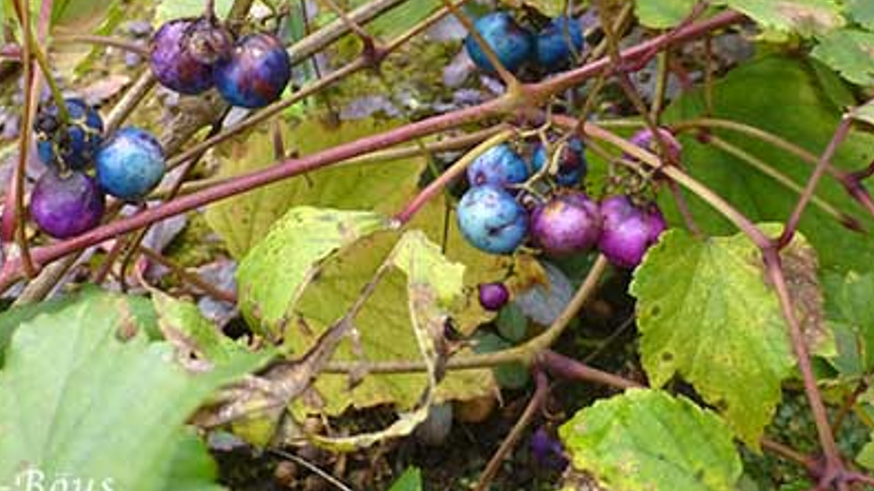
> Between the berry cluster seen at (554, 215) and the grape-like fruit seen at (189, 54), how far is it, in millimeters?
It comes to 45 millimeters.
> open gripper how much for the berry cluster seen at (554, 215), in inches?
0.9 inches wide.
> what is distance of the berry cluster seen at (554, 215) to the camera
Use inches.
7.4 inches, roughly.
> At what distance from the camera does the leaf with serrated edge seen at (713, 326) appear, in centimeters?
Roughly 18.5 centimeters from the viewpoint.
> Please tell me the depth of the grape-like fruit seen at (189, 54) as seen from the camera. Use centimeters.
Looks like 19.1 centimeters.
